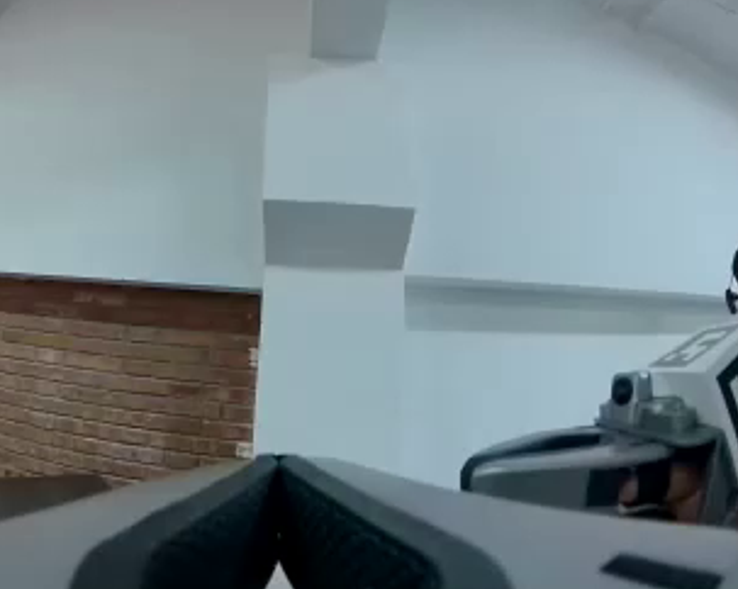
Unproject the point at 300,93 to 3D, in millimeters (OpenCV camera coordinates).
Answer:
(-175, -586, 971)

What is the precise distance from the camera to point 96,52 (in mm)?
1071

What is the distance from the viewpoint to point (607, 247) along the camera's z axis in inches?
52.37

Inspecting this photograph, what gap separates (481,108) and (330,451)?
1279 millimetres

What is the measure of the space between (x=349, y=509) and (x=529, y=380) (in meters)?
1.37

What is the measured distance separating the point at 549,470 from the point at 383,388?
34.18 inches

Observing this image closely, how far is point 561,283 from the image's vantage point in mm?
1250

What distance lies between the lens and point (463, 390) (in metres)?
1.24

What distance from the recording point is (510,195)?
126.2cm

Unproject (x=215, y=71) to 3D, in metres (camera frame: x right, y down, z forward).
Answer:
(-0.539, -0.852, 1.161)

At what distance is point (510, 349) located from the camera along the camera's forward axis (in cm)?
130.2

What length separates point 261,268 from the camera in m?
1.07

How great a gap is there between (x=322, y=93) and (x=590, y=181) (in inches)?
42.29

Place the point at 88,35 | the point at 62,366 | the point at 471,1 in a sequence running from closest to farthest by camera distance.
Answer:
the point at 62,366 → the point at 88,35 → the point at 471,1

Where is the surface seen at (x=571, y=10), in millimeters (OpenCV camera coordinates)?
(1145, -1426, 1604)

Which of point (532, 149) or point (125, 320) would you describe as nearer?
point (125, 320)

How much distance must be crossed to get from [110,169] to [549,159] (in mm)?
1596

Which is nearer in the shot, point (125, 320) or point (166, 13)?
point (125, 320)

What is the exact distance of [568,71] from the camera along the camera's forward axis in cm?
147.8

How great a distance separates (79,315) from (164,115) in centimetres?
80.0

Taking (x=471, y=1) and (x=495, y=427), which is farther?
(x=471, y=1)

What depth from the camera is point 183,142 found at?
1.09 meters

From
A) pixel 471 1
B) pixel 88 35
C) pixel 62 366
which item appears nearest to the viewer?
pixel 62 366
